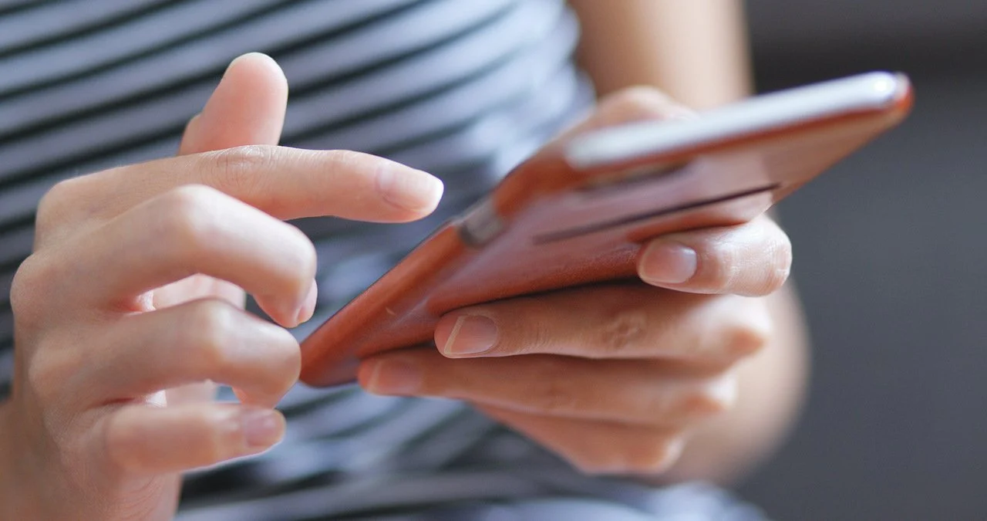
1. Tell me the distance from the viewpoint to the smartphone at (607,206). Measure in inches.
11.4
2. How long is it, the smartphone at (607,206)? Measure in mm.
145
